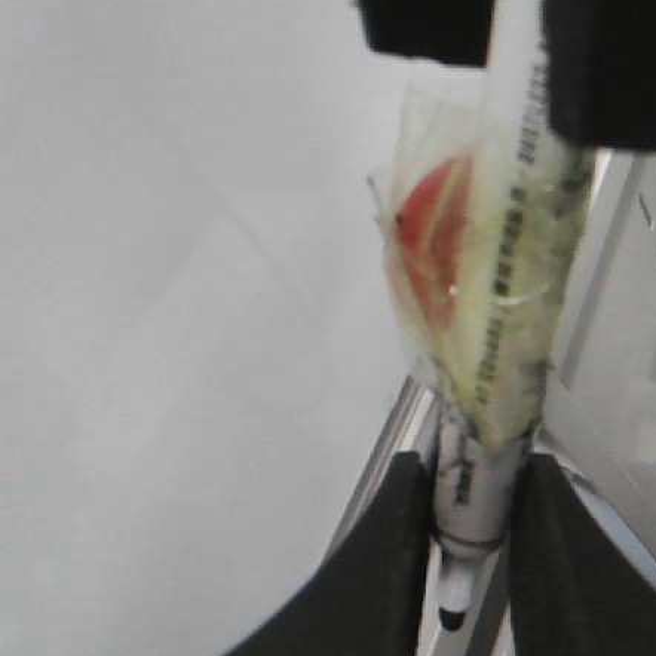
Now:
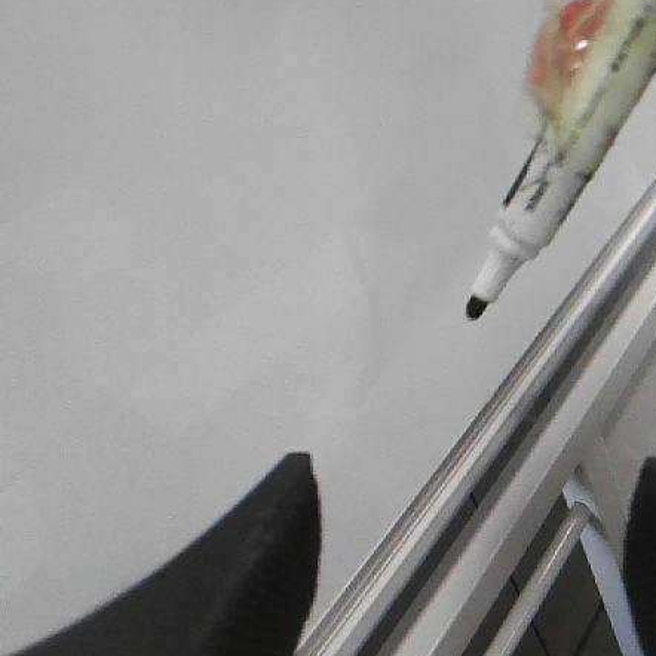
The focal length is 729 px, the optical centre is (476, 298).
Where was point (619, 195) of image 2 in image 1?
hidden
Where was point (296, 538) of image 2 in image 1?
on the gripper
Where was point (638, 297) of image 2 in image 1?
hidden
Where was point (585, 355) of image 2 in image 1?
hidden
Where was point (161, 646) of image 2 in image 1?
on the gripper
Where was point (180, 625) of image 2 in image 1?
on the gripper
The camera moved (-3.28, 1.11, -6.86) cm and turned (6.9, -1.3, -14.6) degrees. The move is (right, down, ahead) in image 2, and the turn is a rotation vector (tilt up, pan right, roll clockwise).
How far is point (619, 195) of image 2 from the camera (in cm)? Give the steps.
Match in image 1: hidden, so can't triangulate
Depth ≈ 33.8 cm
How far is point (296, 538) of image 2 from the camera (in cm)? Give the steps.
Match in image 1: it moves with the camera, so can't triangulate
Depth ≈ 9.8 cm
